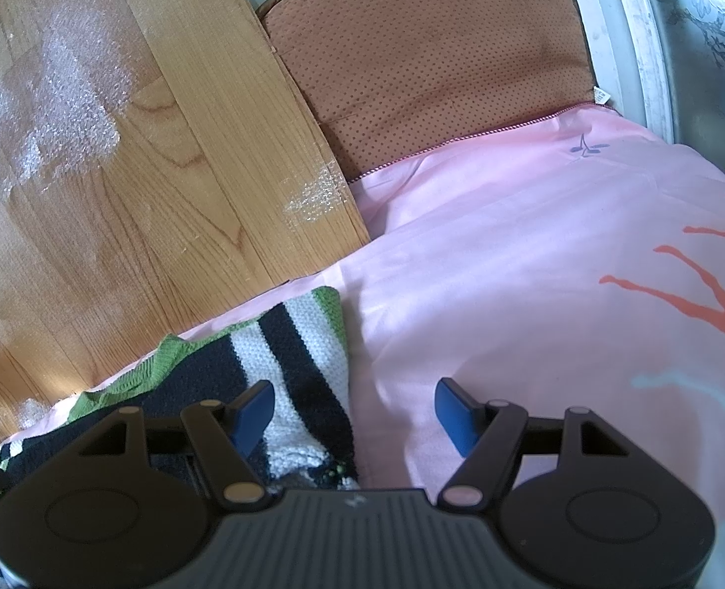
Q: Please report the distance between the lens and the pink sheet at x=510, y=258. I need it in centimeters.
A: That's 21.5 centimeters.
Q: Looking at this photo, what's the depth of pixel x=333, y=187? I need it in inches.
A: About 11.0 inches from the camera.
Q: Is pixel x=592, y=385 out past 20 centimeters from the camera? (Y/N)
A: N
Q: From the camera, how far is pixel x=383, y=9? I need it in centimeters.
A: Approximately 21.9 centimeters.
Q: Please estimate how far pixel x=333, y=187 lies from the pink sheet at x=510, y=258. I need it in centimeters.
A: They're about 14.4 centimeters apart.
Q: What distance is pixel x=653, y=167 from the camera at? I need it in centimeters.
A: Somewhere near 23.0 centimeters.
